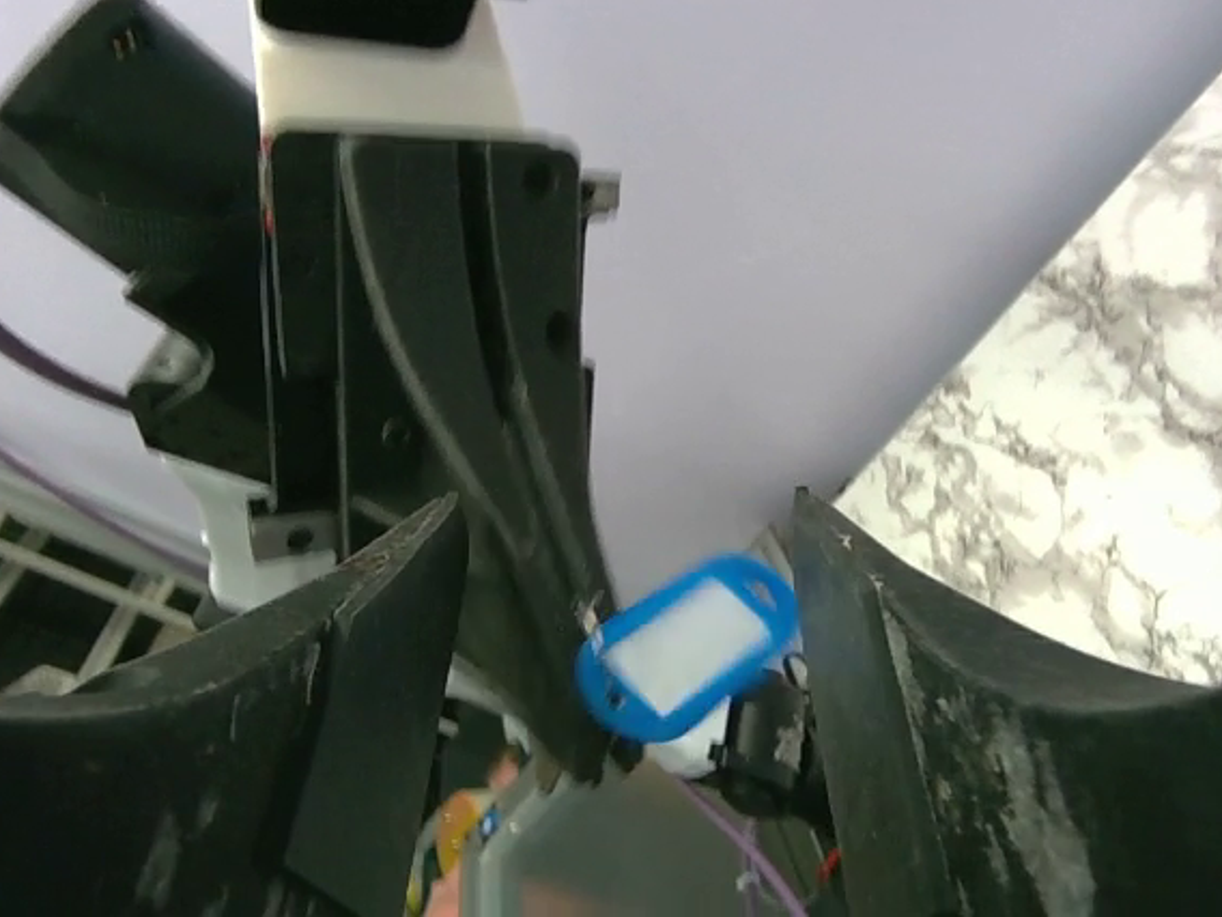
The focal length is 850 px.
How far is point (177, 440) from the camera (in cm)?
27.4
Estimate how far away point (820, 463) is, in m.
0.851
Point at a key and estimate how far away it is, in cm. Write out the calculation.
Location: (689, 642)
Edges: (653, 593), (726, 702)
Span in the image = √((726 − 653)² + (702 − 593)²) = 131 px
Real span ≈ 2.1 cm
Distance = focal length × real span / span in the image = 850 × 2.1 / 131 = 13.6 cm
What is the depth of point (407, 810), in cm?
11.3
